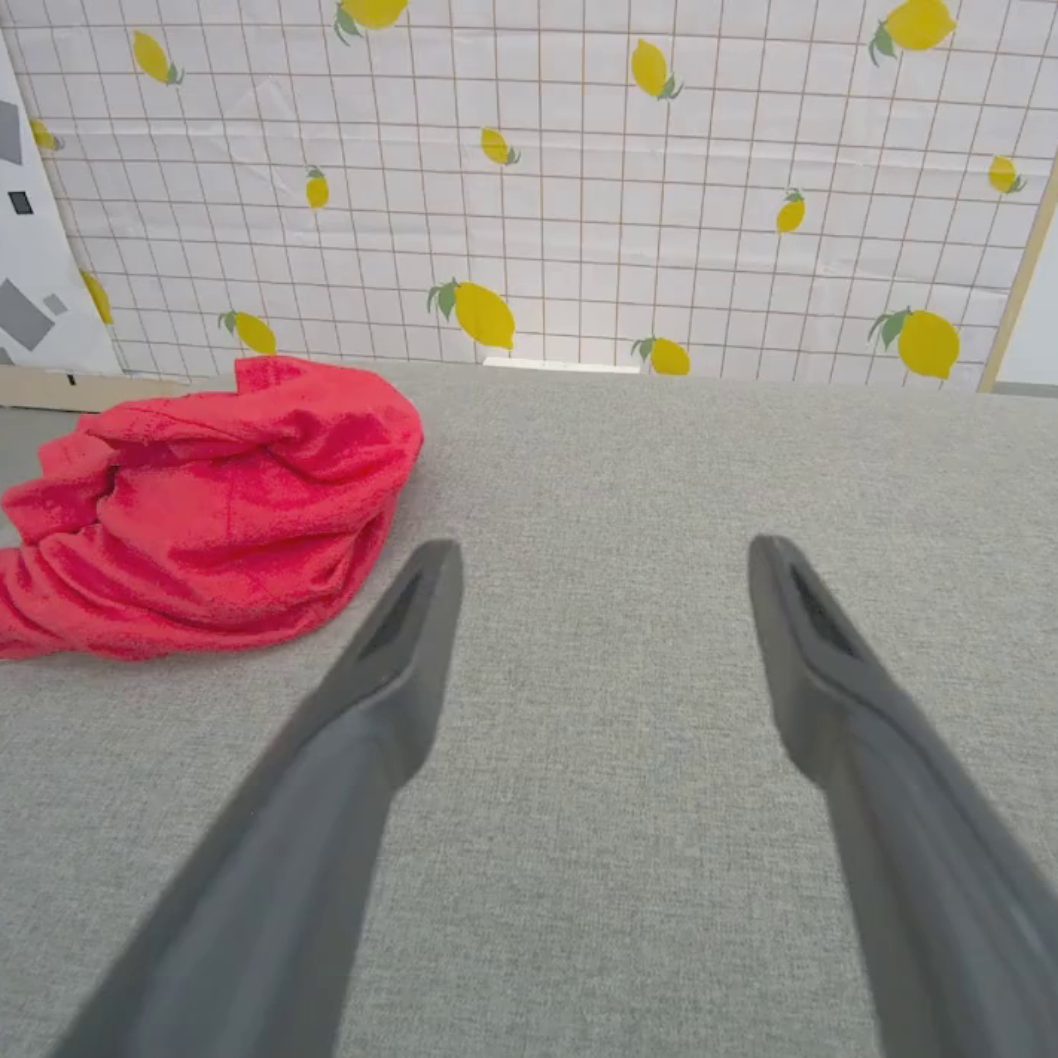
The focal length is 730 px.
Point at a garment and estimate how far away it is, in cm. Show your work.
Position in the image: (201, 512)
Edge pixels: (12, 524), (401, 491)
Apparent span = √((401 − 12)² + (524 − 491)²) = 390 px
Physical span ≈ 16.0 cm
Depth = focal length × physical span / apparent span = 730 × 16.0 / 390 = 29.9 cm
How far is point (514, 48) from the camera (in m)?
0.81
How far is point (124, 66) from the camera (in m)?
0.86
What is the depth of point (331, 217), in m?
0.95
